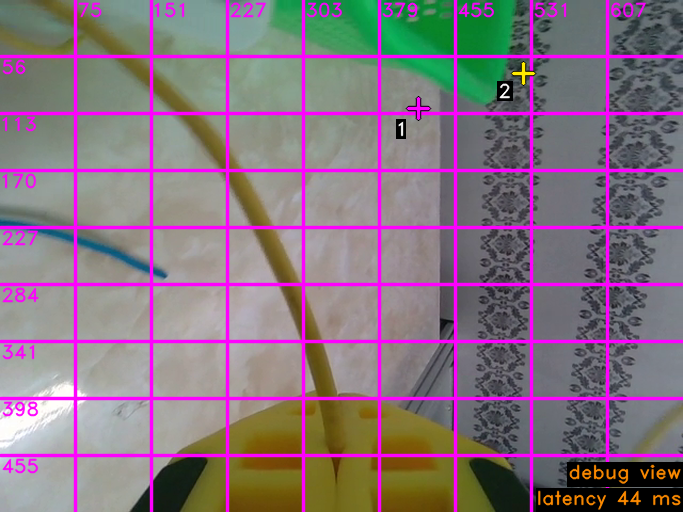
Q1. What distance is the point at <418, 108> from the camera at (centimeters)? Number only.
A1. 43.3

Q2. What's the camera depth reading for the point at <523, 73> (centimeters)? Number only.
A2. 50.5

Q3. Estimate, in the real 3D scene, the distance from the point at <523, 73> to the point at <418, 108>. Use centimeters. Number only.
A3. 17.4

